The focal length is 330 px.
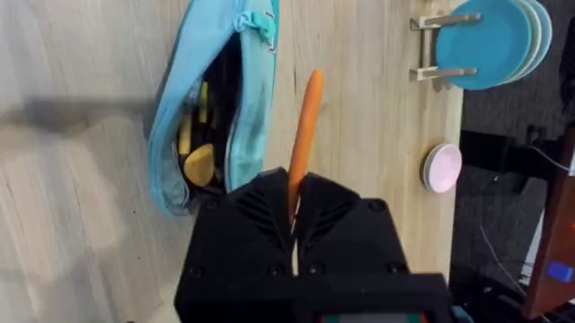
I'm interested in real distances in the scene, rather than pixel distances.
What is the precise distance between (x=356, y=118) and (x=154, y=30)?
25.7 cm

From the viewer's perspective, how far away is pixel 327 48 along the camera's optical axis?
1.274 ft

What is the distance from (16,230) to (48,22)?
17.1 centimetres

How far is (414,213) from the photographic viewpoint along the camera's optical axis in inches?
21.03

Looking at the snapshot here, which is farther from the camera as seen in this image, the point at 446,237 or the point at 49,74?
the point at 446,237

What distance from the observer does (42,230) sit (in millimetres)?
282

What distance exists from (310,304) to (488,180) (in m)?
2.435

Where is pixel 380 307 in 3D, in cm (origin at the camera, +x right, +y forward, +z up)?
(2.8, 10.4, -4.8)

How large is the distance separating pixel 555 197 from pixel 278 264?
51.77 inches

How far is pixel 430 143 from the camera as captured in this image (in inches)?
20.41

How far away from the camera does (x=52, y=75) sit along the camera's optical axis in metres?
0.265

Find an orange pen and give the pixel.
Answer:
(301, 135)

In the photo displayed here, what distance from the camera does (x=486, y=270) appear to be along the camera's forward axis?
2.436m

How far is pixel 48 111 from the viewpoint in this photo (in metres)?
0.267

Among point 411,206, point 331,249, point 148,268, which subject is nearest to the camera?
point 331,249

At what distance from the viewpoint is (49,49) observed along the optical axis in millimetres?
260

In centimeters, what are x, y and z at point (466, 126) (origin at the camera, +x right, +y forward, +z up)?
(103.2, 193.5, 17.5)

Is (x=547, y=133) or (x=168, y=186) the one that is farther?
(x=547, y=133)
